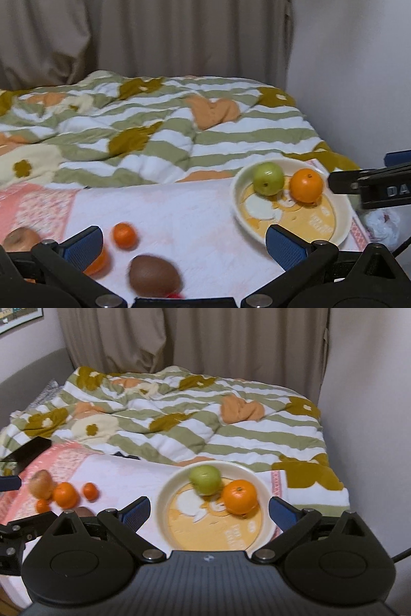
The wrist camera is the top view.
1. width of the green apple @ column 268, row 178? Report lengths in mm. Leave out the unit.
54
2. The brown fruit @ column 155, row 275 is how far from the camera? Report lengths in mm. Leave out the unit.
270
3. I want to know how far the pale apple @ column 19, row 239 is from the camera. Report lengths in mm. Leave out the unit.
269
